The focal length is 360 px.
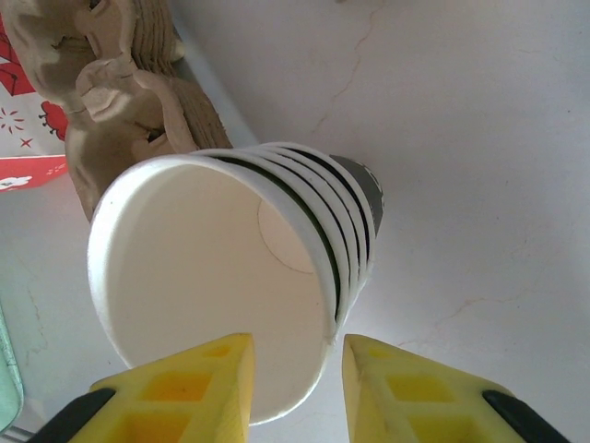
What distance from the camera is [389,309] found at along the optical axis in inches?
10.81

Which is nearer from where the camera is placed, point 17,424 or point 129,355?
point 129,355

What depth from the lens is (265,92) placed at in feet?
0.90

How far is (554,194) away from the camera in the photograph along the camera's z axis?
8.60 inches

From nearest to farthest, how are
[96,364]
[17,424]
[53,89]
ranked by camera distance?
1. [53,89]
2. [96,364]
3. [17,424]

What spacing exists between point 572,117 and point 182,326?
0.778ft

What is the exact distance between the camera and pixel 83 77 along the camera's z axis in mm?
237

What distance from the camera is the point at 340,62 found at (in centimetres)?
24.9

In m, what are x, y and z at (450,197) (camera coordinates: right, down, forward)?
(0.105, -0.016, 0.241)

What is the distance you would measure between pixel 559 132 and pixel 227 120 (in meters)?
0.23

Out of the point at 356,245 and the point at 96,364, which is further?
the point at 96,364

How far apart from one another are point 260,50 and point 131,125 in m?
0.11

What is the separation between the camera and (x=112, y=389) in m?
0.06

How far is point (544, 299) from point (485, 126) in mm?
118

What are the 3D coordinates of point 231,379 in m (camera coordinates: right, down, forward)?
(-0.012, 0.030, 0.069)

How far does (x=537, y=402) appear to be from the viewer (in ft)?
0.81

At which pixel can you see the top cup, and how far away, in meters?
[203,276], 0.158 meters

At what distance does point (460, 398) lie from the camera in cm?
6.2
